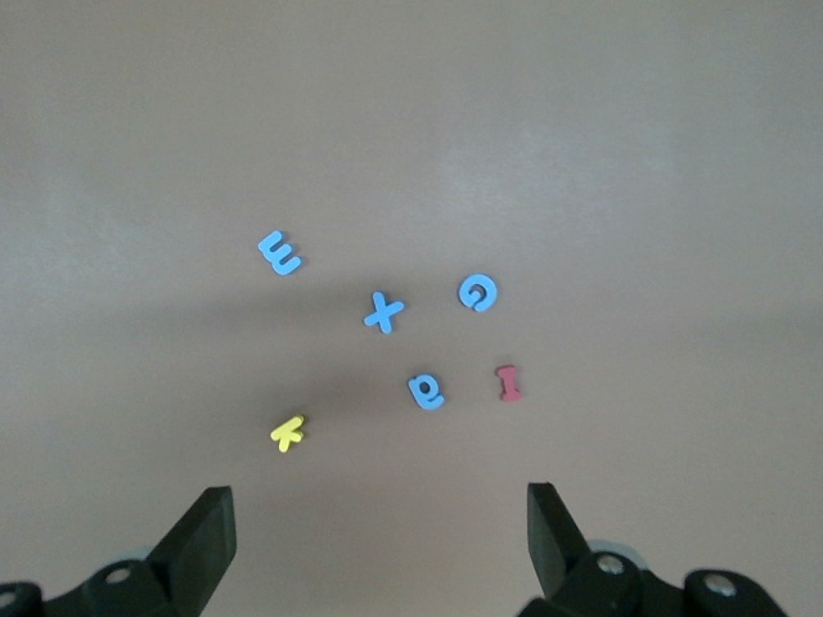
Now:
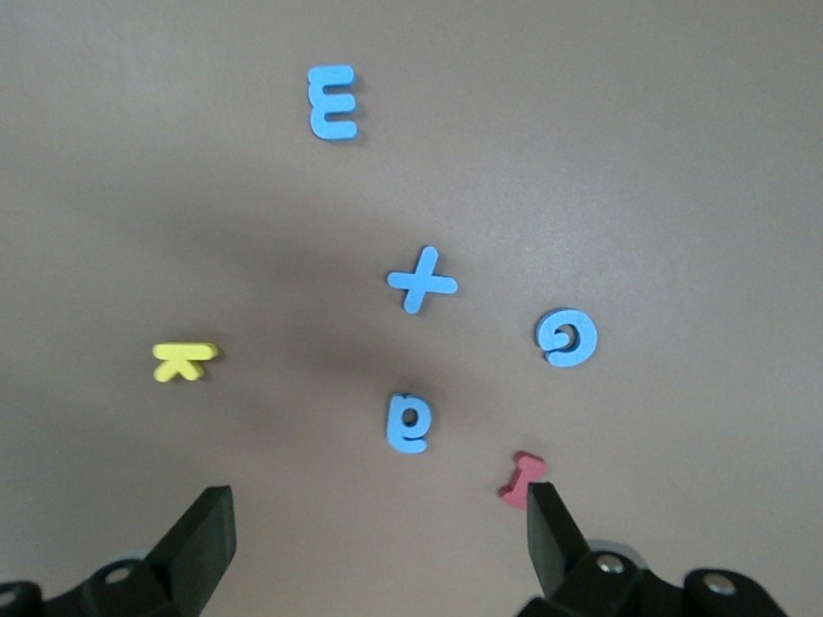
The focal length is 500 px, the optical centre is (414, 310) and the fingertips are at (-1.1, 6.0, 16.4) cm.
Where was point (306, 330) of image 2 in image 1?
[341, 376]
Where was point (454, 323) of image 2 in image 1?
[415, 322]
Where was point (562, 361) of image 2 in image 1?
[483, 307]
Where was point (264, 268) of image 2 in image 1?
[298, 357]
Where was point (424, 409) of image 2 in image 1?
[429, 378]
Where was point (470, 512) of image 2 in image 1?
[491, 419]
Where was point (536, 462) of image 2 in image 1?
[509, 368]
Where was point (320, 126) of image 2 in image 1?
[280, 269]
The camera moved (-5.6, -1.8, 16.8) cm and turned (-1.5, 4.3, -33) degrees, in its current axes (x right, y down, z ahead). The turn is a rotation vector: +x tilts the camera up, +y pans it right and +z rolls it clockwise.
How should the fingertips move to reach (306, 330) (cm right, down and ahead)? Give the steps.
Match in image 1: (341, 376)
Lens distortion: small
Corrected for the turn = (341, 376) rotated by (1.5, -4.3, 33) degrees = (283, 303)
Parallax in y = 303 - 330 = -27 px
Pixels from centre = 303 - 310 = -7 px
Depth = (focal length × move down - pixels from centre × move ahead) / parallax = (500 × (-1.8) - (-7) × 16.8) / (-27) = (-900 - (-117.6)) / (-27) = -782.4 / (-27) = 29.0 cm
Right of the camera = (x - centre x) × depth / focal length = (306 - 414) × 29.0 / 500 = -6.3 cm
Down from the camera = (y - centre y) × depth / focal length = (330 - 310) × 29.0 / 500 = 1.2 cm
Offset = (right, down, depth) - fingertips = (-6.3, 1.2, 29.0) - (-1.1, 6.0, 16.4) = (-5.2, -4.8, 12.6) cm
Would the fingertips close on that exact spot? no
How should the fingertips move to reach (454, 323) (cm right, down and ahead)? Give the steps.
Match in image 1: (415, 322)
Lens distortion: small
Corrected for the turn = (415, 322) rotated by (1.5, -4.3, 33) degrees = (376, 298)
Parallax in x = 376 - 454 = -78 px
Pixels from centre = 376 - 414 = -38 px
Depth = (focal length × move right - pixels from centre × move ahead) / parallax = (500 × (-5.6) - (-38) × 16.8) / (-78) = (-2800 - (-638.4)) / (-78) = -2161.6 / (-78) = 27.7 cm
Right of the camera = (x - centre x) × depth / focal length = (454 - 414) × 27.7 / 500 = 2.2 cm
Down from the camera = (y - centre y) × depth / focal length = (323 - 310) × 27.7 / 500 = 0.7 cm
Offset = (right, down, depth) - fingertips = (2.2, 0.7, 27.7) - (-1.1, 6.0, 16.4) = (3.3, -5.3, 11.3) cm
Would the fingertips close on that exact spot? no
